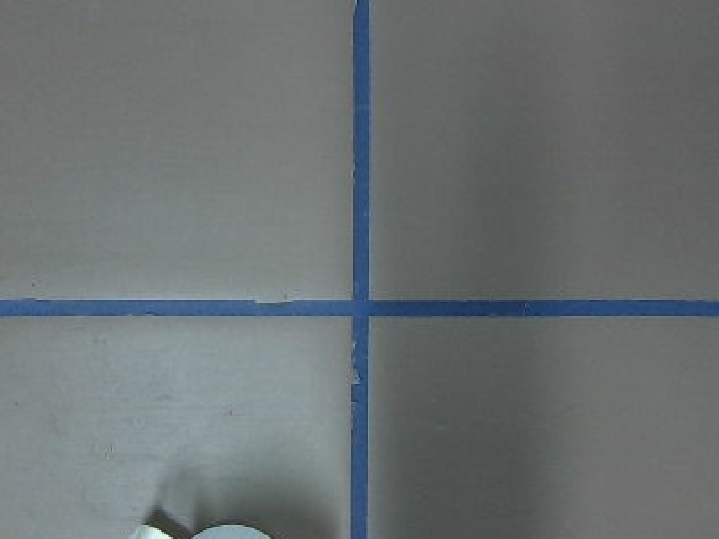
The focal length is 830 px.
Compute the depth of the surface at (138, 379) in camera coordinates.
About 0.51m.
How far from the camera would you say the surface at (498, 379) is?
About 0.51m.
How far away does the surface at (104, 425) sit from the point where this was shot?
About 0.51m.
